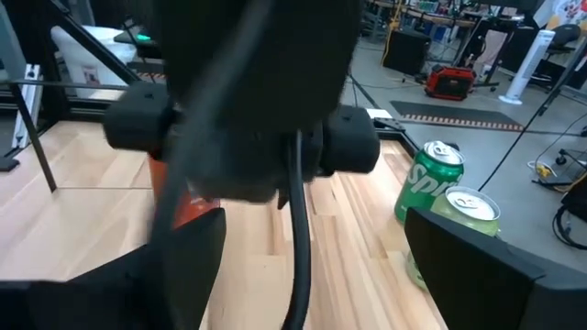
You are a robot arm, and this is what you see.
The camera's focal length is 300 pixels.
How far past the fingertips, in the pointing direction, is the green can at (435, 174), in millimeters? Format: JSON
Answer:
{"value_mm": 264}
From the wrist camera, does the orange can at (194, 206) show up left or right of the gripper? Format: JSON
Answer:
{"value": "left"}
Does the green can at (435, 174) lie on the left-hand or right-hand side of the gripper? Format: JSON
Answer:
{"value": "right"}
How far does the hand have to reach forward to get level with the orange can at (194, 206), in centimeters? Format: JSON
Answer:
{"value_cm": 17.2}
